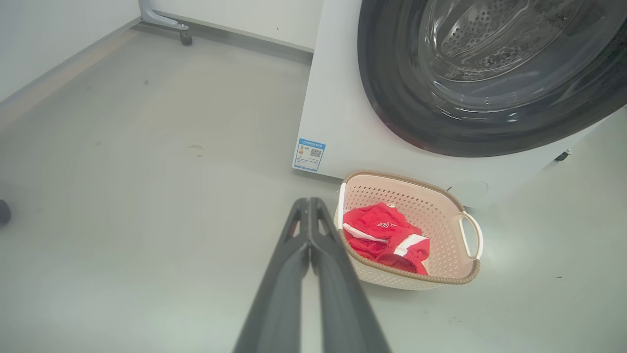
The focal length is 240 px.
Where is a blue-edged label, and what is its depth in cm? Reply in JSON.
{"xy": [310, 151], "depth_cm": 62.6}
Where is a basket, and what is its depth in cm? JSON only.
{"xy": [432, 209], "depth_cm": 61.4}
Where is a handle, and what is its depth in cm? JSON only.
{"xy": [464, 214], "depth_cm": 53.8}
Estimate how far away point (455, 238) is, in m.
0.546
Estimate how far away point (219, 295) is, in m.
0.481
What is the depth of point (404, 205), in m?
0.640
